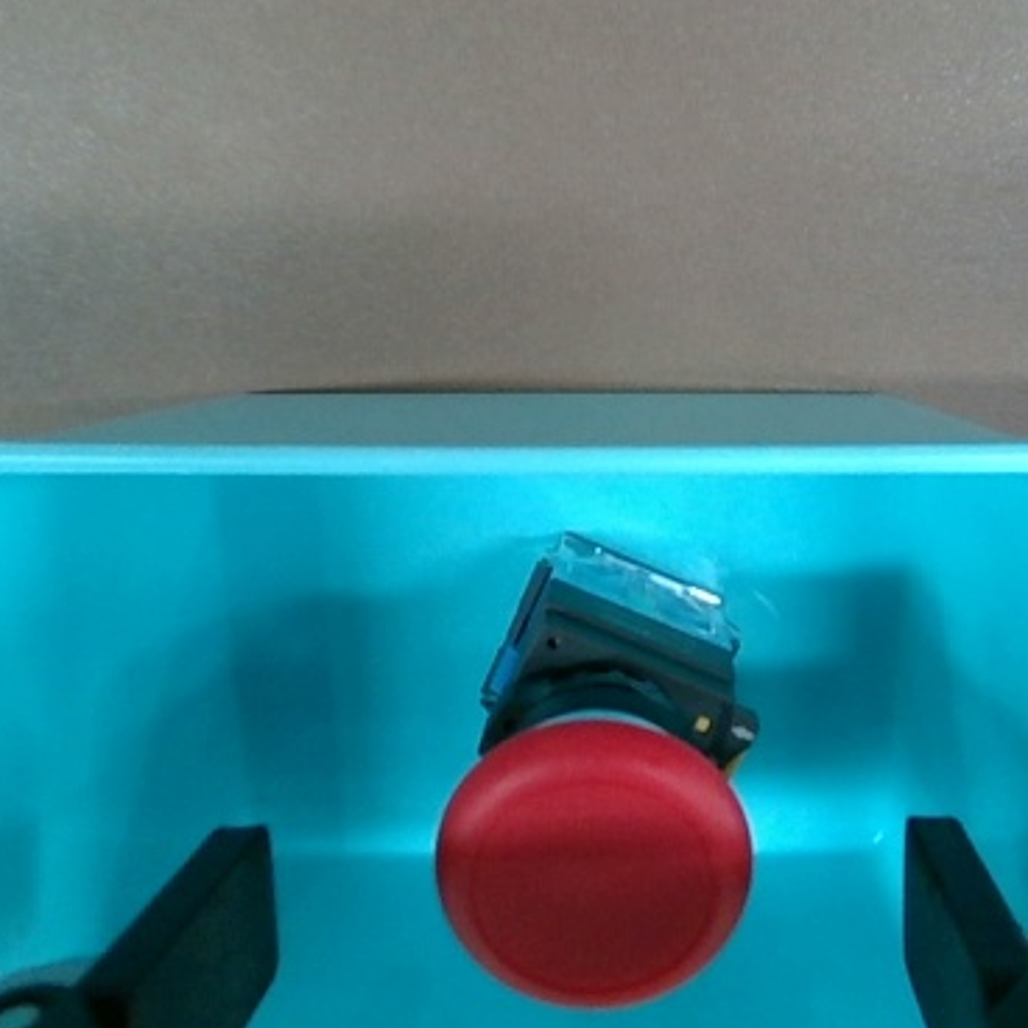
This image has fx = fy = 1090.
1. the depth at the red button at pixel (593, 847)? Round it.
5 in
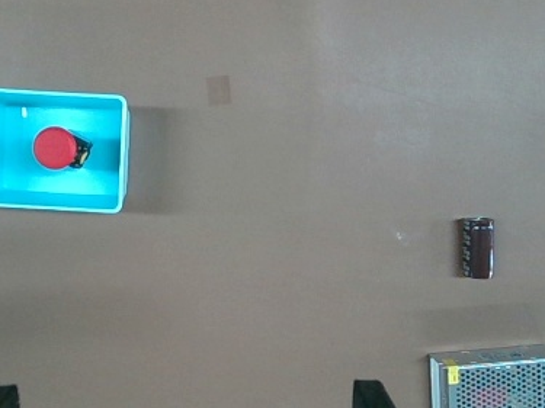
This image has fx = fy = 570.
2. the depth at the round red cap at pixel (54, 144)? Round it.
20 in
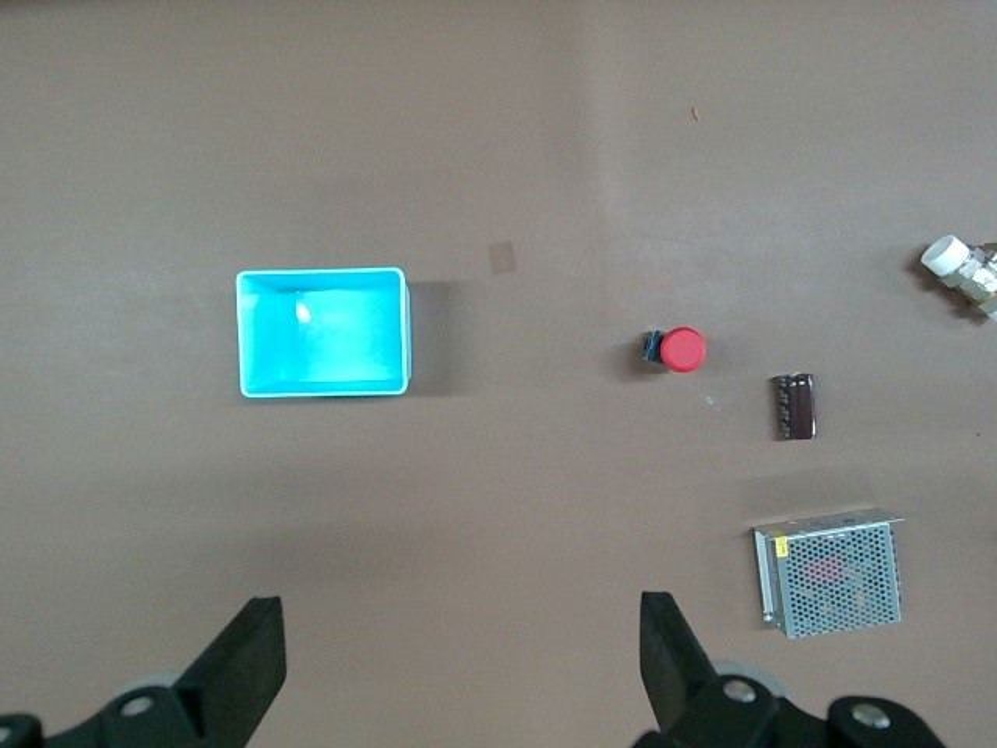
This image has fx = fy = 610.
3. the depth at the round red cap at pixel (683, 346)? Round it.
20 in
